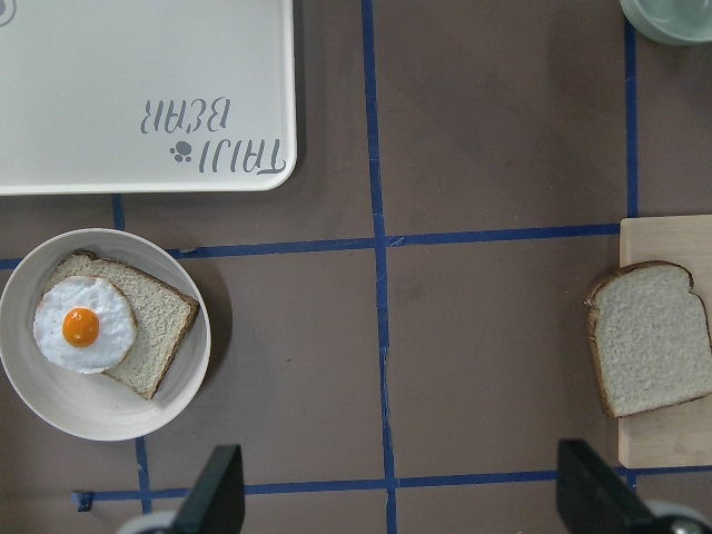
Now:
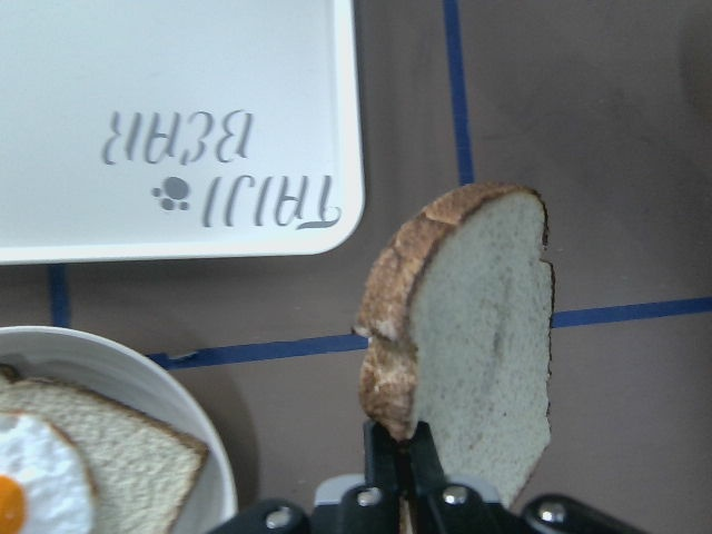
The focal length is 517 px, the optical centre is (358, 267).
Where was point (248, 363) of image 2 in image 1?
[226, 257]
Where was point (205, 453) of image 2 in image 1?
[197, 306]
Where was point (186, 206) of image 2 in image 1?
[189, 159]
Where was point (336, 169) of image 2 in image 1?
[282, 135]
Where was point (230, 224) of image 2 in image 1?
[216, 170]
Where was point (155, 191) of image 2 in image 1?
[171, 150]
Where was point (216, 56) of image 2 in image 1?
[207, 61]
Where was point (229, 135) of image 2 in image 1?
[215, 113]
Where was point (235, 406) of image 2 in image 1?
[218, 283]
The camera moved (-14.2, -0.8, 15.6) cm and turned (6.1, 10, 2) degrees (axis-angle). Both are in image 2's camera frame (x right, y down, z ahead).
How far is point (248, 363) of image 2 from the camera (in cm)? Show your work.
Same point in image 1: (226, 257)
Lens distortion: small
Corrected for the turn = (226, 257) rotated by (-6.1, -10, -2) degrees = (124, 320)
Shift in x = 124 - 248 = -124 px
Pixels from centre = 124 - 358 = -234 px
Depth = (focal length * move right - pixels from centre * move ahead) / shift = (517 * (-14.2) - (-234) * 15.6) / (-124) = (-7341.4 - (-3650.4)) / (-124) = -3691 / (-124) = 29.8 cm
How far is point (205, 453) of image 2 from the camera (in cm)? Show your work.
Same point in image 1: (197, 306)
Lens distortion: small
Corrected for the turn = (197, 306) rotated by (-6.1, -10, -2) degrees = (90, 375)
Shift in x = 90 - 205 = -115 px
Pixels from centre = 90 - 358 = -268 px
Depth = (focal length * move right - pixels from centre * move ahead) / shift = (517 * (-14.2) - (-268) * 15.6) / (-115) = (-7341.4 - (-4180.8)) / (-115) = -3160.6 / (-115) = 27.5 cm
